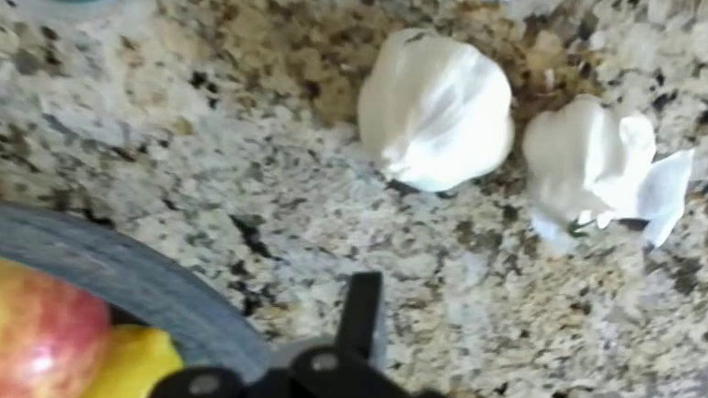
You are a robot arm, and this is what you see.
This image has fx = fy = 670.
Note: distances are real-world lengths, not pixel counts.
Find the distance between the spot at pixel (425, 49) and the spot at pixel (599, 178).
7.8 cm

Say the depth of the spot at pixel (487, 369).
34.5 cm

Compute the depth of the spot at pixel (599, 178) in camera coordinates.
23.6 cm

